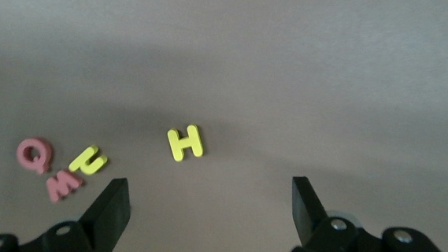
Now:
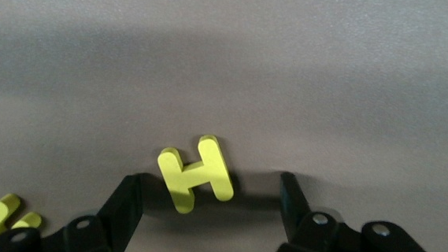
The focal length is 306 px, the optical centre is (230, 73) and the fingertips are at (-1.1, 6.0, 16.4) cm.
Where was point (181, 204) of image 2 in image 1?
[177, 156]
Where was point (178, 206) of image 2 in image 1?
[175, 157]
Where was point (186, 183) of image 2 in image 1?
[180, 146]
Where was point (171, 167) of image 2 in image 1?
[173, 137]
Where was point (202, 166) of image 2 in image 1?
[188, 138]
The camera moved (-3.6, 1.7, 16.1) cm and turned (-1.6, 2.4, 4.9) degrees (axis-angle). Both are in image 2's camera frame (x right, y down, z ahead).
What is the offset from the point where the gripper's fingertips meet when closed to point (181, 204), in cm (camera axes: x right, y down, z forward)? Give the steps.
In image 1: (177, 156)
Lens distortion: small
Without the rotation = (177, 156) rotated by (1.6, -2.4, -4.9) degrees = (171, 152)
Disparity in y = 152 - 204 = -52 px
Pixels from centre = 152 - 73 = 79 px
Depth = (focal length · move down - pixels from centre · move ahead) / disparity = (306 · 1.7 - 79 · 16.1) / (-52) = (520.2 - 1271.9) / (-52) = -751.7 / (-52) = 14.5 cm
Right of the camera = (x - centre x) · depth / focal length = (181 - 230) · 14.5 / 306 = -2.3 cm
Down from the camera = (y - centre y) · depth / focal length = (204 - 73) · 14.5 / 306 = 6.2 cm
Offset = (right, down, depth) - fingertips = (-2.3, 6.2, 14.5) - (-1.1, 6.0, 16.4) = (-1.2, 0.2, -1.9) cm
Between the fingers? yes
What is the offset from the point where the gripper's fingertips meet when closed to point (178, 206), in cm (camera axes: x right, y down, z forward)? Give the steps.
In image 1: (175, 157)
Lens distortion: small
Without the rotation = (175, 157) rotated by (1.6, -2.4, -4.9) degrees = (169, 153)
Disparity in y = 153 - 206 = -53 px
Pixels from centre = 153 - 73 = 80 px
Depth = (focal length · move down - pixels from centre · move ahead) / disparity = (306 · 1.7 - 80 · 16.1) / (-53) = (520.2 - 1288) / (-53) = -767.8 / (-53) = 14.5 cm
Right of the camera = (x - centre x) · depth / focal length = (178 - 230) · 14.5 / 306 = -2.5 cm
Down from the camera = (y - centre y) · depth / focal length = (206 - 73) · 14.5 / 306 = 6.3 cm
Offset = (right, down, depth) - fingertips = (-2.5, 6.3, 14.5) - (-1.1, 6.0, 16.4) = (-1.4, 0.3, -1.9) cm
Between the fingers? yes
